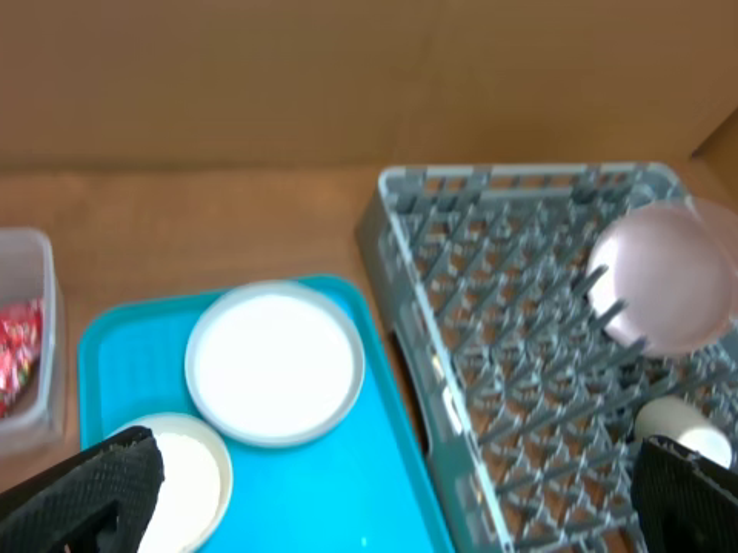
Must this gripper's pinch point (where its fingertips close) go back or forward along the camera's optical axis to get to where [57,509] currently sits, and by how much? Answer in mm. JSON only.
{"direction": "back", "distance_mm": 25}

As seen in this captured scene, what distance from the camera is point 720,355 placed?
2.179 feet

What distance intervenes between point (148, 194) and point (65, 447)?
31.4 centimetres

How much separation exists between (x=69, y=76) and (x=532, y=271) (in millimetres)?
600

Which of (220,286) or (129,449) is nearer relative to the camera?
(129,449)

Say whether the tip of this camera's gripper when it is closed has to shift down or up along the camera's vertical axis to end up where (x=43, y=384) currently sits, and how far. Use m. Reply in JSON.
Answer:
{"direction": "down", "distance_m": 0.051}

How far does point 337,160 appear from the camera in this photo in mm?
740

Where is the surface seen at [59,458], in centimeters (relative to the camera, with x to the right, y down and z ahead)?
(-27.9, 16.5, 46.4)

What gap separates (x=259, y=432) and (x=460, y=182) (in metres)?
0.396

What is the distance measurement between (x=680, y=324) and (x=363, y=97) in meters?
0.476

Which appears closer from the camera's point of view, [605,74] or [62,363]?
[62,363]

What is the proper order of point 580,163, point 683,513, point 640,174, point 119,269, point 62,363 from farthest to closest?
point 580,163, point 640,174, point 119,269, point 62,363, point 683,513

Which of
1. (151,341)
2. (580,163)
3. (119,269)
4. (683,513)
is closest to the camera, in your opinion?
(683,513)

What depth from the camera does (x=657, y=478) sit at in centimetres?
8.5

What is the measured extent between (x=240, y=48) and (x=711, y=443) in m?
0.647

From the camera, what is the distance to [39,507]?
0.067 meters

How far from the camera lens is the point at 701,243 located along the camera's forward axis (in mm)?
557

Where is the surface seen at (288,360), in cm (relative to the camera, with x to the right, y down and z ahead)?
(-8.8, 9.2, 55.5)

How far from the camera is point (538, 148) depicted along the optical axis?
825 millimetres

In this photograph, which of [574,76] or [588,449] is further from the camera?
[574,76]

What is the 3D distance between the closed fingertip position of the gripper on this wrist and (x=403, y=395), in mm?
477

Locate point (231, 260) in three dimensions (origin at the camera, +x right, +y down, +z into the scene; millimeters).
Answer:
(-166, -20, 617)

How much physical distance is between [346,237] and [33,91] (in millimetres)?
381

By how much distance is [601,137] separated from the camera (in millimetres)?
842

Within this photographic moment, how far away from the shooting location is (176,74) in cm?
57.0

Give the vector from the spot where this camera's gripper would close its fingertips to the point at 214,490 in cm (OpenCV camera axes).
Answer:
(-14.4, 16.0, 36.4)

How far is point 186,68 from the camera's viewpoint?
1.856 feet
